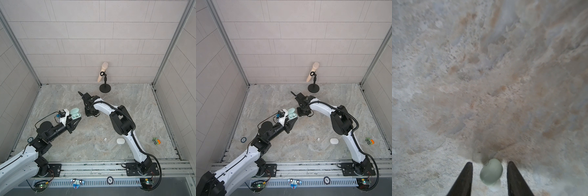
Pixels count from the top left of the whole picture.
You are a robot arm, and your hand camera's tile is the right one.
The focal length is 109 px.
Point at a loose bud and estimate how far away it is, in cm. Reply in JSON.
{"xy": [491, 171], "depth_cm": 9.1}
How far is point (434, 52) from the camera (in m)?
0.086
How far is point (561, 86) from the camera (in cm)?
7.8
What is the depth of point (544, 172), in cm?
9.5
